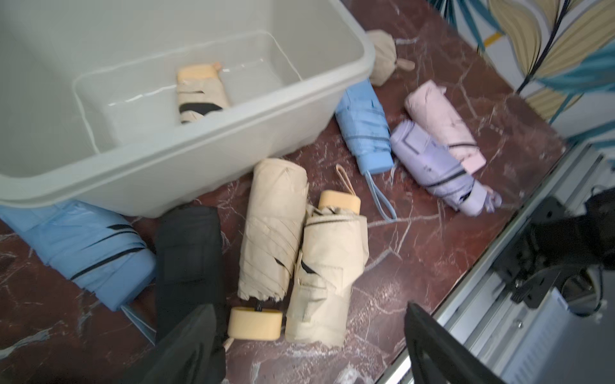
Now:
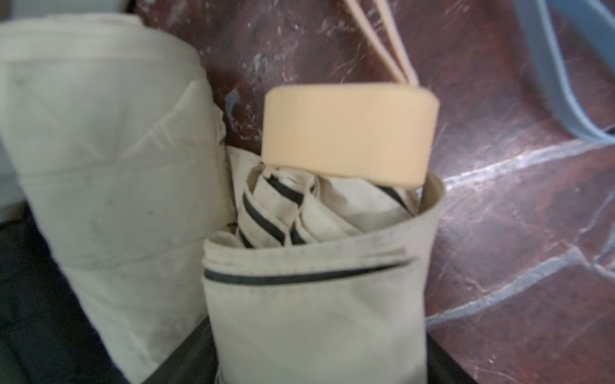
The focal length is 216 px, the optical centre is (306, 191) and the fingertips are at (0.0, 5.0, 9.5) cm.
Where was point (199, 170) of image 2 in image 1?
[305, 204]
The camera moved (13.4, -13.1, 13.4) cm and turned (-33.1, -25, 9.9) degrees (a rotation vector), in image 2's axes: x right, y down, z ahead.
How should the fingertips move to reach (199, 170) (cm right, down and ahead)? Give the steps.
Same point in image 1: (305, 204)
Lens distortion: small
Corrected for the turn = (305, 204) rotated by (33.1, 25, -9.9) degrees = (406, 49)
Shift in x = 406 - 199 = 207 px
Pixels from centre = 406 - 306 = 100 px
Depth = (focal length * move right - pixels from centre * move ahead) / shift = (216 * 13.4 - 100 * 13.4) / 207 = (2894.4 - 1340) / 207 = 1554.4 / 207 = 7.5 cm
Right of the camera = (x - centre x) * depth / focal length = (199 - 306) * 7.5 / 216 = -3.7 cm
Down from the camera = (y - centre y) * depth / focal length = (170 - 191) * 7.5 / 216 = -0.7 cm
From the fingertips = (right, down, depth) - fingertips = (-3.7, -0.7, 7.5) - (0.0, 5.0, 9.5) = (-3.7, -5.7, -2.0) cm
Between the fingers? no
